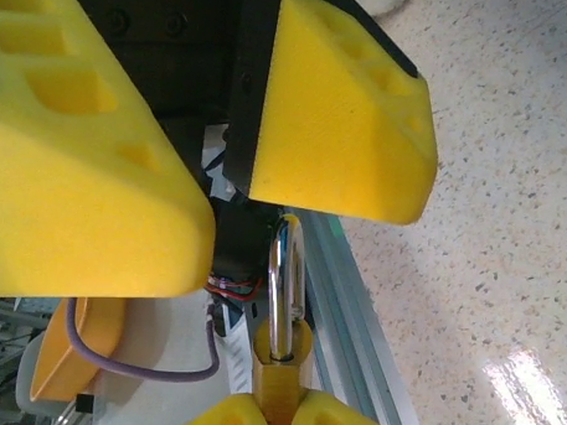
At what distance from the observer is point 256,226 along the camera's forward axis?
40.9 cm

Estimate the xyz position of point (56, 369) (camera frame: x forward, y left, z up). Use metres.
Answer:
(0.689, 0.333, -0.231)

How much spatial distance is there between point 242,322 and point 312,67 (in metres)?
0.36

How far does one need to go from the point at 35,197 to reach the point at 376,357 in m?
0.27

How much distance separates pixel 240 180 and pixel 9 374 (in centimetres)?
368.8

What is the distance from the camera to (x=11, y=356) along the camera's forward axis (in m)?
3.18

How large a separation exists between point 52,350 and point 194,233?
865mm

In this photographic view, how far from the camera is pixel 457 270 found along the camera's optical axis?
27.2 cm

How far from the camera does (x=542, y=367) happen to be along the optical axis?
21.6 cm

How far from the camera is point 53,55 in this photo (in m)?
0.08

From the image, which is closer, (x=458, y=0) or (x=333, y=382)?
(x=333, y=382)

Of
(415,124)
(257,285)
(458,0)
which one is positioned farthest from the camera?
(257,285)

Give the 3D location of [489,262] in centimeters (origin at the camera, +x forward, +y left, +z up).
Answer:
(25.8, -10.9, -2.7)

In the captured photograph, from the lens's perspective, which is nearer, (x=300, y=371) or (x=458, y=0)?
(x=300, y=371)

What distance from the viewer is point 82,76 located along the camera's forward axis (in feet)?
0.24

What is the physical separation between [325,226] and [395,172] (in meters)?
0.29

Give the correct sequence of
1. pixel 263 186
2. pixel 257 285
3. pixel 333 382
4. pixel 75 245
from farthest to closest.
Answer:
pixel 257 285 > pixel 333 382 > pixel 263 186 > pixel 75 245

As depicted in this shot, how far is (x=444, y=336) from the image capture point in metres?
0.26

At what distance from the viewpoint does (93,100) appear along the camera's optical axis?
7.4 cm

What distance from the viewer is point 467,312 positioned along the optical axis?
25.7 centimetres

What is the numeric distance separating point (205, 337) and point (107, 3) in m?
0.42

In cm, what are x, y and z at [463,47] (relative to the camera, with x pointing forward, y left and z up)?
(32.9, -11.9, 10.9)
